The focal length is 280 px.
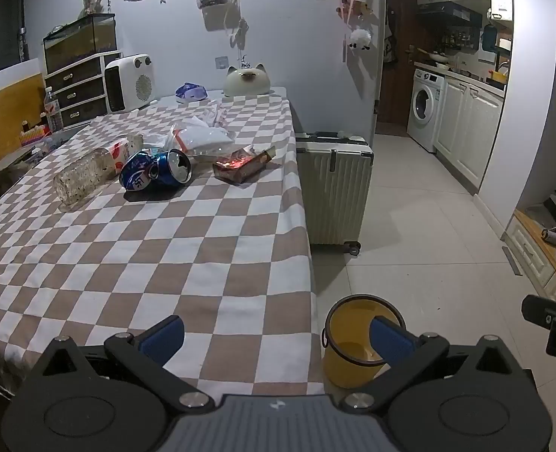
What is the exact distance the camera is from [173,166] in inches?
14.59

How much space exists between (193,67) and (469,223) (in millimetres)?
1860

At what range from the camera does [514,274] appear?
120.0 centimetres

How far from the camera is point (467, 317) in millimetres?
1022

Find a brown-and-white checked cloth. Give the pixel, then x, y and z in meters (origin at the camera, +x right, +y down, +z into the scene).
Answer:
(164, 249), at (-0.122, 0.024, 0.286)

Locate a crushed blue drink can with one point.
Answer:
(156, 170)

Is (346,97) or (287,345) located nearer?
(287,345)

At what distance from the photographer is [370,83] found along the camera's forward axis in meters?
1.076

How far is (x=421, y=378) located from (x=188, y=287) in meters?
0.215

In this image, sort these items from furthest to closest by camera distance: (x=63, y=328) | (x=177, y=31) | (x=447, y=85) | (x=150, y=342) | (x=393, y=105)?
(x=393, y=105) > (x=447, y=85) > (x=177, y=31) > (x=63, y=328) > (x=150, y=342)

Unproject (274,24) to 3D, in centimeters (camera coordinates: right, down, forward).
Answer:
(-1.1, -83.7, 94.2)

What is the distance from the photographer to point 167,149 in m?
0.422

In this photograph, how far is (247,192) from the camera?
1.232ft

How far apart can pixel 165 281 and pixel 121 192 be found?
23.6 centimetres

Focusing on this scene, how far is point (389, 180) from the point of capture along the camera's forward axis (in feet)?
6.548

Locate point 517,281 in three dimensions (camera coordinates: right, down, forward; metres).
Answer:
(1.387, 0.277, 1.155)

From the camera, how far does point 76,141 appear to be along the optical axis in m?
0.689

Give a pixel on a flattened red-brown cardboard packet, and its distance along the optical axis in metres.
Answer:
[241, 163], 0.393 metres

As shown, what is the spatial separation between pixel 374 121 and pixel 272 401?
1.351 metres

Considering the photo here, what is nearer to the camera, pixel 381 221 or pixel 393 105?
pixel 381 221
